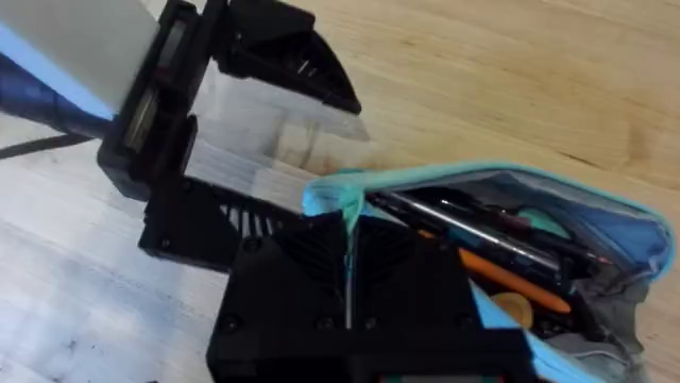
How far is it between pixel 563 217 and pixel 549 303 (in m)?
0.059

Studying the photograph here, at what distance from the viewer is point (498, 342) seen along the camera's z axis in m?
0.100

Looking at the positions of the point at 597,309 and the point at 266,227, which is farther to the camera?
the point at 597,309

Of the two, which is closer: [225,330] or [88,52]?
[225,330]

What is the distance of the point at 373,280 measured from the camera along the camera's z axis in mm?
130

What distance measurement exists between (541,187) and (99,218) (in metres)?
0.345

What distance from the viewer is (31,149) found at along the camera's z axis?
1.159ft

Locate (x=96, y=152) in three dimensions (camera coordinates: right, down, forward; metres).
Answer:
(-0.223, -0.030, 0.349)

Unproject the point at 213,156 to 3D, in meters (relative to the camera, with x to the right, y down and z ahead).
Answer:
(-0.115, -0.026, 0.340)

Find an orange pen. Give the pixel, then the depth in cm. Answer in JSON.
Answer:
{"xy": [514, 280], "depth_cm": 26.0}

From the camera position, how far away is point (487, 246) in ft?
0.864

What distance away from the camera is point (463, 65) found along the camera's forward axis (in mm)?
346

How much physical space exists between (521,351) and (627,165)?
0.288 metres

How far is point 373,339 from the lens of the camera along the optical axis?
101 millimetres

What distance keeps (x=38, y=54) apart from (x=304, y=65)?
137 millimetres

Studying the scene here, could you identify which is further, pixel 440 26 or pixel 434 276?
pixel 440 26

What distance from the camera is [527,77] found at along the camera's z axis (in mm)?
338

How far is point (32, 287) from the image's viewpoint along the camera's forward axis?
322 millimetres
